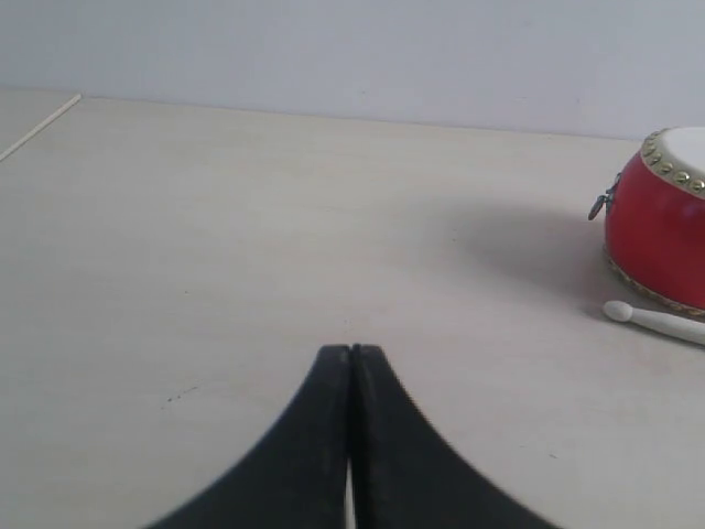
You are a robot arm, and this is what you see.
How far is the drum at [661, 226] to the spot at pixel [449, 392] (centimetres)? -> Around 19.4 cm, point to point.
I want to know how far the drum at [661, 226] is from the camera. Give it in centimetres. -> 38.5 cm or so.
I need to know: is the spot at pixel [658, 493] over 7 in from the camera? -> Yes
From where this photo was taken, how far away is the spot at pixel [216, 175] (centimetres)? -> 54.8 cm from the camera.
